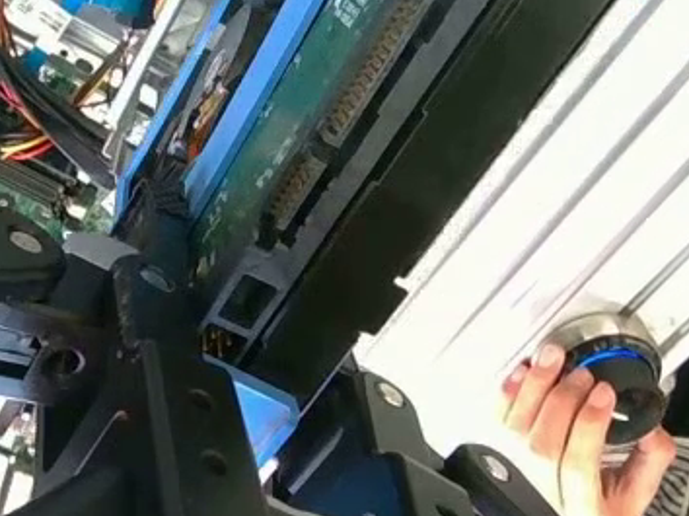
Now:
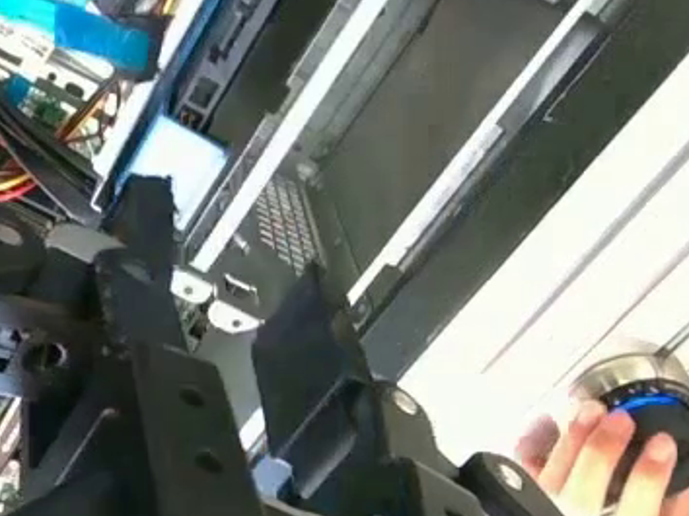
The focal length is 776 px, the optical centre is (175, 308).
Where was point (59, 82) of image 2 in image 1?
[70, 58]
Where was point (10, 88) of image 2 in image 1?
[28, 60]
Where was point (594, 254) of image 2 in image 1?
[559, 219]
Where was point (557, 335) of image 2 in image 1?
[527, 296]
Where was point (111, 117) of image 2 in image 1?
[117, 88]
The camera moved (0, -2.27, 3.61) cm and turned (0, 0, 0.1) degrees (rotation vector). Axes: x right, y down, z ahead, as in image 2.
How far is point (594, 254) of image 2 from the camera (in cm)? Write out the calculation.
Match in image 1: (559, 219)
Lens distortion: small
Corrected for the turn = (559, 219) rotated by (0, 0, -0.1) degrees = (559, 218)
Shift in y = 218 - 254 = -36 px
Pixels from centre = 218 - 308 = -90 px
Depth = (focal length · move down - pixels from centre · move ahead) / shift = (776 · (-2.27) - (-90) · 3.61) / (-36) = (-1761.52 - (-324.9)) / (-36) = -1436.62 / (-36) = 39.9 cm
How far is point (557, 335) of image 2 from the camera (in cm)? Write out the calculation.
Match in image 1: (527, 296)
Lens distortion: small
Corrected for the turn = (527, 296) rotated by (0, 0, -0.1) degrees = (527, 295)
Shift in y = 295 - 335 = -40 px
Pixels from centre = 295 - 308 = -13 px
Depth = (focal length · move down - pixels from centre · move ahead) / shift = (776 · (-2.27) - (-13) · 3.61) / (-40) = (-1761.52 - (-46.93)) / (-40) = -1714.59 / (-40) = 42.9 cm
